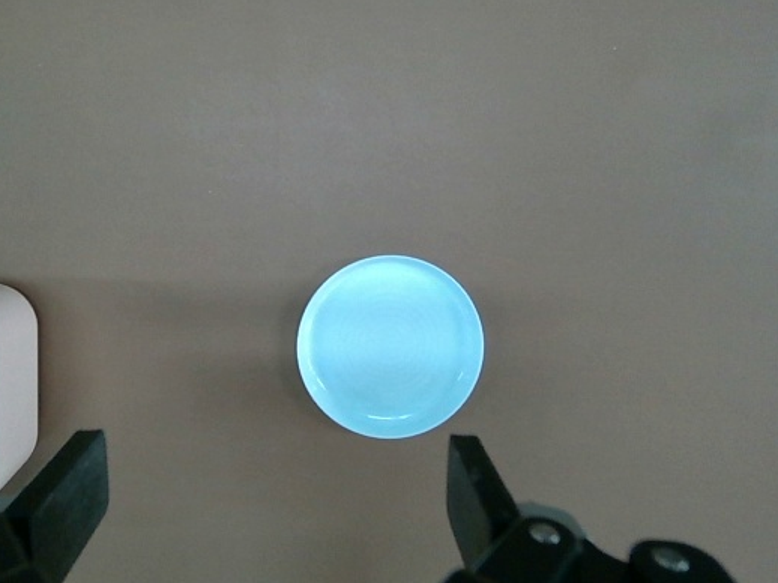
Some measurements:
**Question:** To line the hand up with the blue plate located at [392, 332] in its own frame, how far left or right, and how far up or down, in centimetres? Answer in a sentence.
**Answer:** The gripper should go 8.8 cm to the right and 8.6 cm down.

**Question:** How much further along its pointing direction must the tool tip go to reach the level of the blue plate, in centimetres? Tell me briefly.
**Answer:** 41.7 cm.

